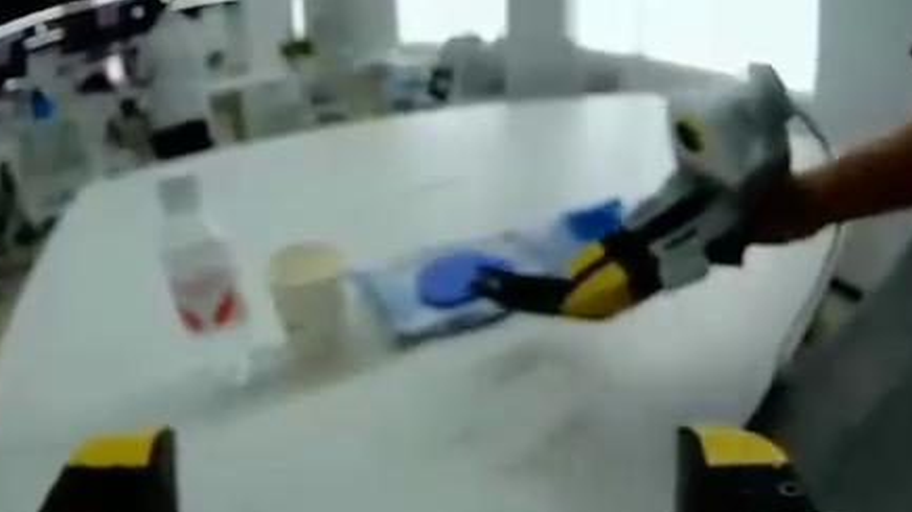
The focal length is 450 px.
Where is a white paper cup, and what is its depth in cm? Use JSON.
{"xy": [308, 268], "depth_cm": 35.0}
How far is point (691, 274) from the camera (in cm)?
23.0
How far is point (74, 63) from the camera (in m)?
2.265
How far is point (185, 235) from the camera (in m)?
0.272
